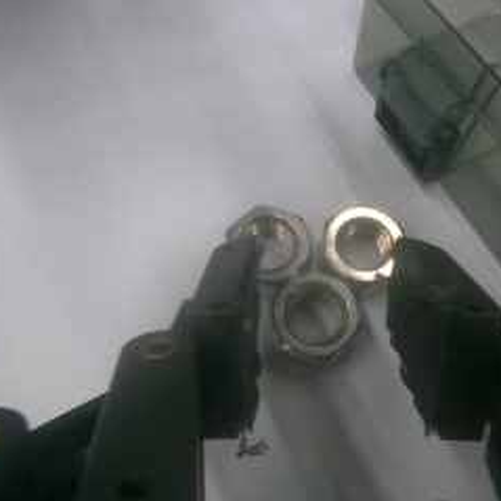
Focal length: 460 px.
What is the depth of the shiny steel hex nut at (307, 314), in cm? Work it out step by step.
Real span ≈ 2.1 cm
Opposite edges: (272, 304), (356, 330)
Span in pixels = sqrt((356 - 272)^2 + (330 - 304)^2) = 88 px
Depth = focal length * real span / span in pixels = 460 * 2.1 / 88 = 11.0 cm
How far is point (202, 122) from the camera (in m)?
0.141
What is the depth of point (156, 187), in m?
0.132
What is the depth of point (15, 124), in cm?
13.9
